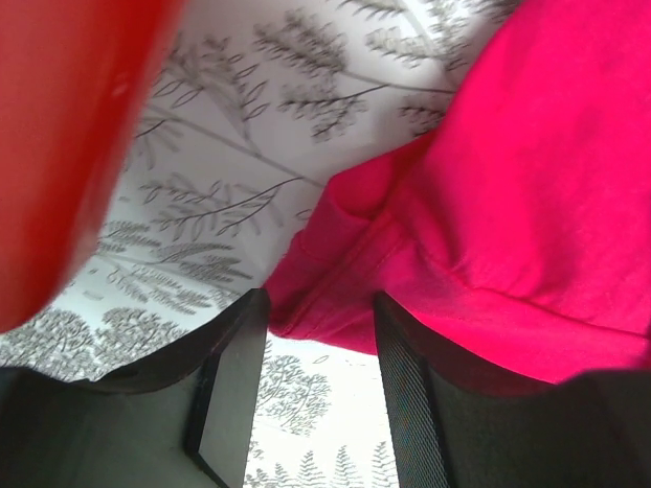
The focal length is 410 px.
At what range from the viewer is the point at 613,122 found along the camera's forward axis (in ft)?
0.382

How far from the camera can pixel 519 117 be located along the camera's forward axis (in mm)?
116

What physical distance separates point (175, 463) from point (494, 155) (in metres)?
0.111

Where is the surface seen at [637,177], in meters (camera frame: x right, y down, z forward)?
(0.094, -0.020, 0.124)

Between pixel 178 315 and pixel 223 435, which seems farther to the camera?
pixel 178 315

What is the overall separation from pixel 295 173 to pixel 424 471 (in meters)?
0.087

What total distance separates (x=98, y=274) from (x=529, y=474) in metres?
0.149

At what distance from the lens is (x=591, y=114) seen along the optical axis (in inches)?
4.55

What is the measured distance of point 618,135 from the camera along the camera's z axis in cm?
11.8

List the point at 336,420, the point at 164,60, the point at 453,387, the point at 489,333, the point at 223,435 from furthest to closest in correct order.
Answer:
the point at 336,420 → the point at 489,333 → the point at 164,60 → the point at 223,435 → the point at 453,387

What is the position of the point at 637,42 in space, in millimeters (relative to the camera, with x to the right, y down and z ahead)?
(79, -51, 105)

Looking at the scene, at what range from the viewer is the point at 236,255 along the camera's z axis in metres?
0.143

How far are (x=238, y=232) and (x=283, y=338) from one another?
4.7cm

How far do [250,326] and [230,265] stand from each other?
34mm

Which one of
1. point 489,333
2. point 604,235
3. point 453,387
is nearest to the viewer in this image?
point 453,387

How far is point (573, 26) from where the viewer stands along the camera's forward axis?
10.3cm

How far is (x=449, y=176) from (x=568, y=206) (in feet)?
0.136

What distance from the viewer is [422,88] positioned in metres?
0.113

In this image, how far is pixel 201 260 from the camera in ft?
0.473

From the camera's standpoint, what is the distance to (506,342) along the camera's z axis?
0.158 meters

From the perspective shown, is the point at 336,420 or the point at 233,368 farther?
the point at 336,420

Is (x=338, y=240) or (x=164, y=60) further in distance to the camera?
(x=338, y=240)

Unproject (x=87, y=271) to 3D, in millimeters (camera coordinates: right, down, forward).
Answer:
(-87, 10, 148)
